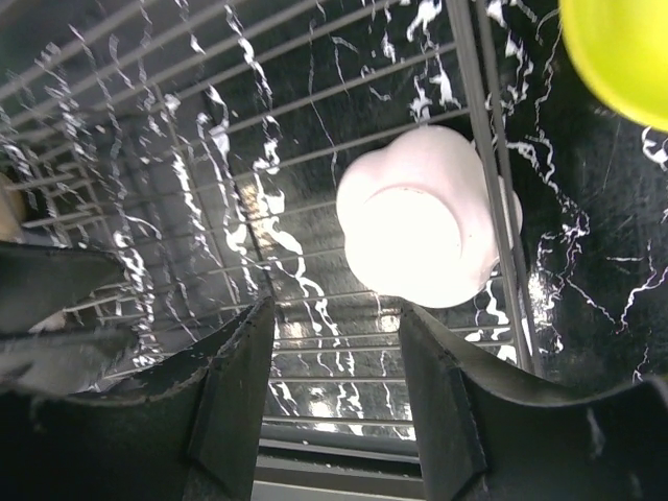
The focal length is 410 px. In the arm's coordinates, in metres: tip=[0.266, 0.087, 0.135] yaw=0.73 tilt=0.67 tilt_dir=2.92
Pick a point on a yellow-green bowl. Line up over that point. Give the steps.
Yellow-green bowl: pixel (616, 39)
Spot straight below the gripper: (385, 257)
Offset right in the picture ≈ 0.083 m
Offset up in the picture ≈ 0.094 m
Picture right, in the arm's axes = (cos(yaw), sin(yaw)) = (cos(0.73), sin(0.73)) = (0.745, 0.667)
Picture up, in the arm's axes = (-sin(yaw), cos(yaw)) = (-0.667, 0.745)
Move = offset right * picture right + offset up * picture up = 0.083 * (0.745, 0.667) + 0.094 * (-0.667, 0.745) = (-0.001, 0.125) m
New position = tip + move = (0.266, 0.087) + (-0.001, 0.125) = (0.265, 0.212) m
Distance to move = sqrt((-0.001)^2 + 0.125^2) = 0.125 m
Lined up before moving (within 0.02 m)? 0.125 >= 0.02, so no
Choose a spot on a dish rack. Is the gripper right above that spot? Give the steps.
Dish rack: pixel (184, 135)
Spot straight below the gripper: (385, 257)
Offset right in the picture ≈ -0.178 m
Offset up in the picture ≈ 0.052 m
Picture right, in the arm's axes = (cos(yaw), sin(yaw)) = (cos(0.73), sin(0.73)) = (0.745, 0.667)
Picture up, in the arm's axes = (-sin(yaw), cos(yaw)) = (-0.667, 0.745)
Move = offset right * picture right + offset up * picture up = -0.178 * (0.745, 0.667) + 0.052 * (-0.667, 0.745) = (-0.167, -0.080) m
New position = tip + move = (0.266, 0.087) + (-0.167, -0.080) = (0.099, 0.007) m
Distance to move = sqrt((-0.167)^2 + (-0.080)^2) = 0.185 m
Lined up (within 0.02 m)? 0.185 >= 0.02, so no
